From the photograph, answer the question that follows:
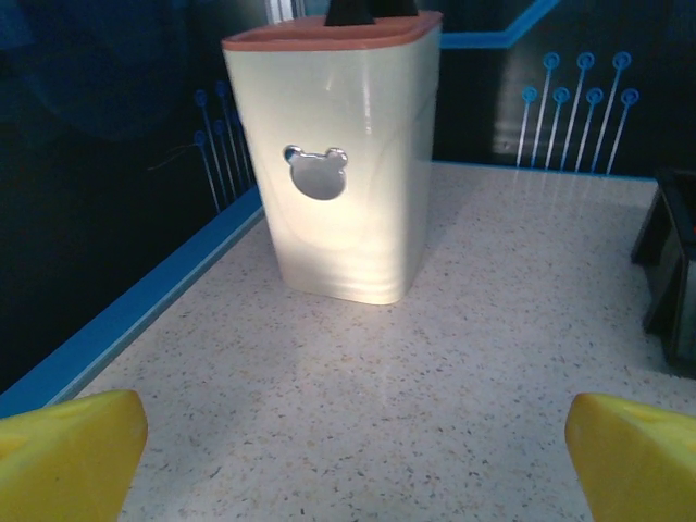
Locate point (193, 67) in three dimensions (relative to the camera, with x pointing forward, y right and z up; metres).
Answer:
(0.453, -0.167, 0.208)

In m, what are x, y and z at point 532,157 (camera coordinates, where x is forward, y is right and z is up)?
(0.571, 0.250, 0.140)

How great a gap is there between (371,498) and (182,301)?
0.241 metres

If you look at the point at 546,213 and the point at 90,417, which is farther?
the point at 546,213

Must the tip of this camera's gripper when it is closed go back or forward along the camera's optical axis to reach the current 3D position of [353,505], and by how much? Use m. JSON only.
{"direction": "forward", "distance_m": 0.134}

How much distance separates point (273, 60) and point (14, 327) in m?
0.290

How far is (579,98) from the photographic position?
0.514m

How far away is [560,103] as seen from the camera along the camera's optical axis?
525 mm

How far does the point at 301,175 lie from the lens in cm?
30.3

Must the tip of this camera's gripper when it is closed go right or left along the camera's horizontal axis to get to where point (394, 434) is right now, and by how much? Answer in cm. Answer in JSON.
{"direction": "right", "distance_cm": 2.7}

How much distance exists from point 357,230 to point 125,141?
0.809ft

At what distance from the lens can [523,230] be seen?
43.3 centimetres

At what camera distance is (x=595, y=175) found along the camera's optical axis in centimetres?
54.2

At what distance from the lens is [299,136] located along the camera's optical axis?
0.938 feet

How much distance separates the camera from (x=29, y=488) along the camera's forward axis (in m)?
0.063

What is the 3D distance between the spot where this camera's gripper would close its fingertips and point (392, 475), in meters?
0.171

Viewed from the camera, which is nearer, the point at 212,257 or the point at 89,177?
the point at 89,177

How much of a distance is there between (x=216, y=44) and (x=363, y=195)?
1.033ft

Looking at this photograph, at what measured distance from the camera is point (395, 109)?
0.258m

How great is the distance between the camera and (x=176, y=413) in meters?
0.284

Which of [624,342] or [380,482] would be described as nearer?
[380,482]

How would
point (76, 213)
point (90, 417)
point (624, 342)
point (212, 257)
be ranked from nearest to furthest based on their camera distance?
point (90, 417) < point (624, 342) < point (76, 213) < point (212, 257)

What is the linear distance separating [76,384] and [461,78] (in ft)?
1.771

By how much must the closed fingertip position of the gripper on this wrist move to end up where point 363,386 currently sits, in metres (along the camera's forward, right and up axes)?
(0.197, 0.010, -0.052)

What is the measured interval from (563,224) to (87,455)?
0.456 meters

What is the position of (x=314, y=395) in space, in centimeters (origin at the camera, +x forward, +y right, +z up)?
(28.7, -2.2, -9.2)

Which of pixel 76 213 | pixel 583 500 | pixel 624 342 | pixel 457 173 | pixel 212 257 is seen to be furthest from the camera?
pixel 457 173
